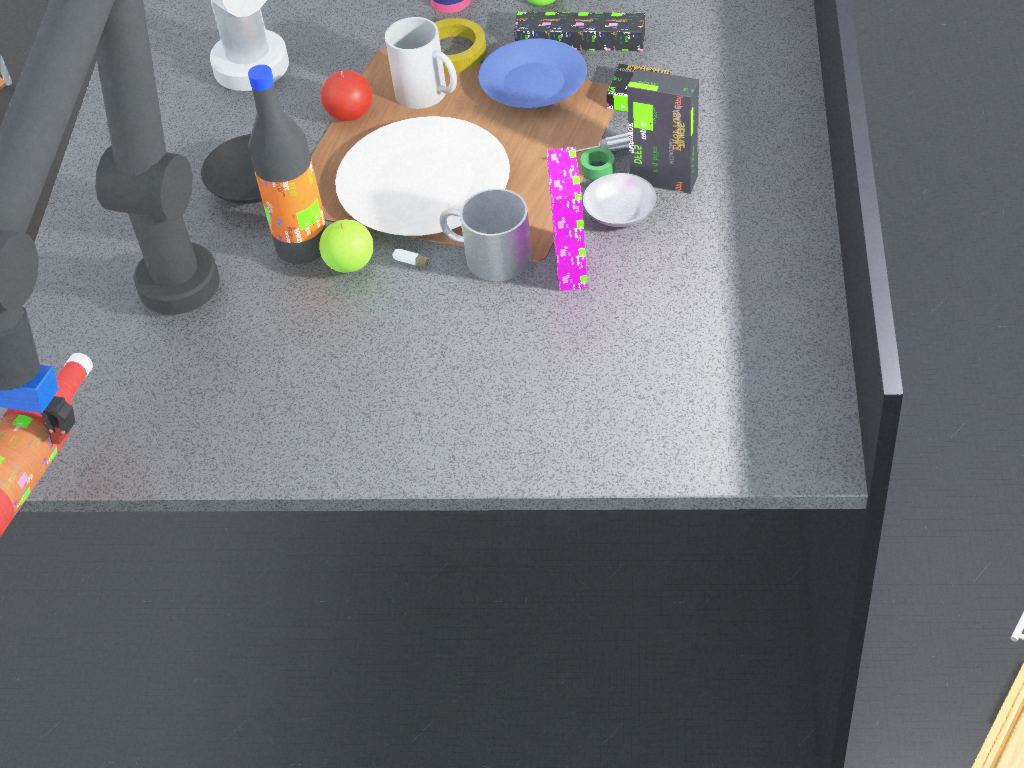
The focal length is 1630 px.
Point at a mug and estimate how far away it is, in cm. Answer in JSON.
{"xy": [418, 63], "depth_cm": 235.6}
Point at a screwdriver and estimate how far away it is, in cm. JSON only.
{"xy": [611, 143], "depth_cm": 230.8}
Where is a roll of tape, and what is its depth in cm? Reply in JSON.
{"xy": [595, 157], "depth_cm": 230.6}
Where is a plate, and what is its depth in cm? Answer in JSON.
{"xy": [419, 173], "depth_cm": 232.0}
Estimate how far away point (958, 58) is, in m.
3.695
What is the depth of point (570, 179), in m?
2.047
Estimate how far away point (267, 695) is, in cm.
276.3
